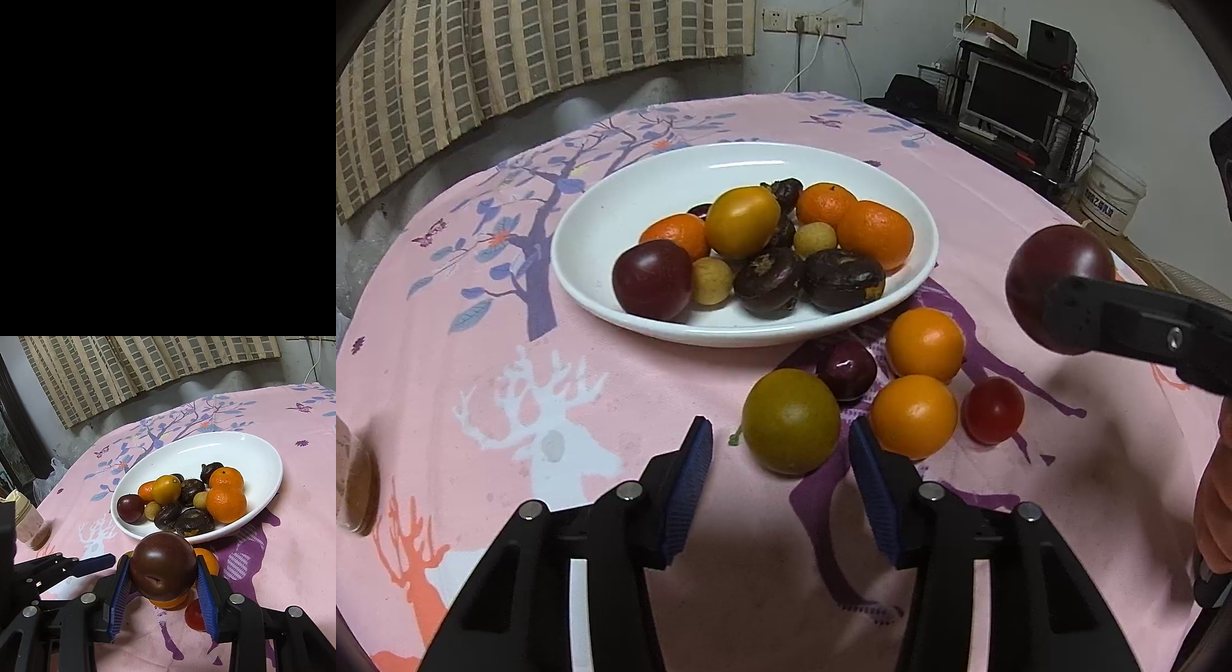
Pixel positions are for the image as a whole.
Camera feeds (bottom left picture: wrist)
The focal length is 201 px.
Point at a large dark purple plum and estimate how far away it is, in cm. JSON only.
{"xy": [162, 567], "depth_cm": 10.3}
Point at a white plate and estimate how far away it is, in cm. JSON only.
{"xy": [260, 450], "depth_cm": 27.2}
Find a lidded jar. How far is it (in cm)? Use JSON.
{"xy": [31, 529], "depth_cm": 34.7}
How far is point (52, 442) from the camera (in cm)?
145.4
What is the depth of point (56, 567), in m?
0.191
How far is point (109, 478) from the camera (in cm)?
46.1
